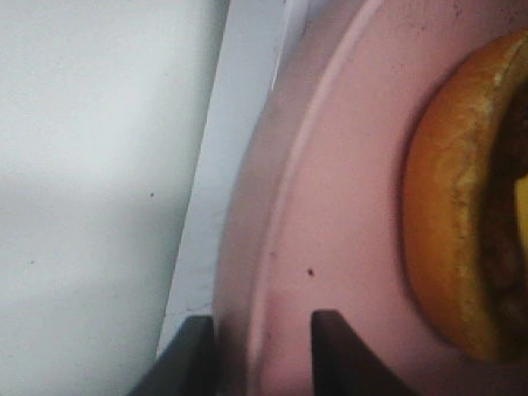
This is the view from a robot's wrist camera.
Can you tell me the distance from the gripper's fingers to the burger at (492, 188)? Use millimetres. around 91 millimetres
